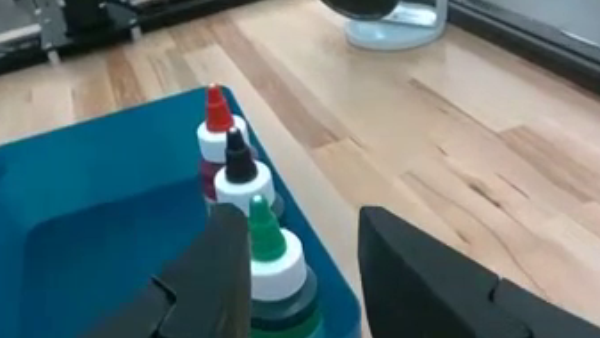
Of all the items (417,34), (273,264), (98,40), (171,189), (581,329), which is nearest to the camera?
(581,329)

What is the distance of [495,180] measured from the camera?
1.326ft

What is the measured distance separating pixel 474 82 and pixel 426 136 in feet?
0.303

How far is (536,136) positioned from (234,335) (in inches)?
15.97

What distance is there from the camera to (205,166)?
1.031 ft

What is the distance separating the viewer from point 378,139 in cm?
46.4

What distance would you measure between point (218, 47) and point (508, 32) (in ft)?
1.032

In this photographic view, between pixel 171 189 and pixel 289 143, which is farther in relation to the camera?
pixel 289 143

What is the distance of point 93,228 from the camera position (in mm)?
418

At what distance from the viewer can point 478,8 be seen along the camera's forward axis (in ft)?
1.953

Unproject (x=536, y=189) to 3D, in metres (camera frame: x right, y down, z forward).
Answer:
(0.153, 0.012, 0.392)

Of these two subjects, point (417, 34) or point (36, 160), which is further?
point (417, 34)

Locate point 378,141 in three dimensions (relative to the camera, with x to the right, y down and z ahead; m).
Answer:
(0.060, -0.022, 0.462)

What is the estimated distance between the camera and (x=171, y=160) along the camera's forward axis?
1.453 ft

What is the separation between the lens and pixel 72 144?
0.411 meters

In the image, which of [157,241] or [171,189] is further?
[171,189]

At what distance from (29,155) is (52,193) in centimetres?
3.5

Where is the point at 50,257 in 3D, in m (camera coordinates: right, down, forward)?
(-0.176, 0.062, 0.398)

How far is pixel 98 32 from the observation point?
705 mm

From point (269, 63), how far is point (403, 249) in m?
0.541

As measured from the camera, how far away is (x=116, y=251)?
393 mm

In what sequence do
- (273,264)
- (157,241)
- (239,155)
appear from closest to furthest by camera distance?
1. (273,264)
2. (239,155)
3. (157,241)

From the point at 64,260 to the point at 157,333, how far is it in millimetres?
366
